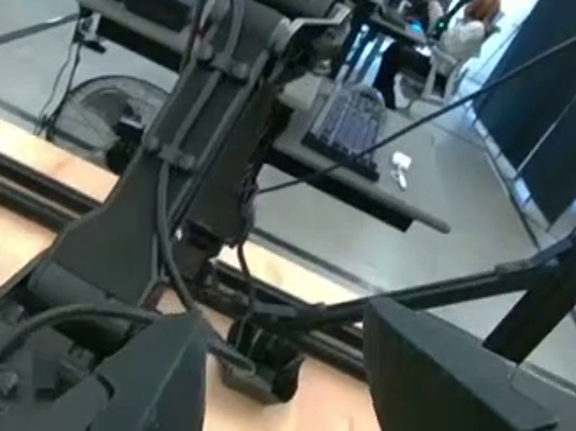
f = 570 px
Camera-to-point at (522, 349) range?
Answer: I'd say 653 millimetres.
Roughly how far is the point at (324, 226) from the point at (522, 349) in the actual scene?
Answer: I'd say 2347 millimetres.
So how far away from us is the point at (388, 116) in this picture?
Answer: Depth: 1447 millimetres.
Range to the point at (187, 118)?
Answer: The camera is 322 millimetres from the point at (187, 118).
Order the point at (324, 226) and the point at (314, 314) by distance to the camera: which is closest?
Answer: The point at (314, 314), by the look of it.
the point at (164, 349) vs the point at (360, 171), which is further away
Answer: The point at (360, 171) is the farther one.
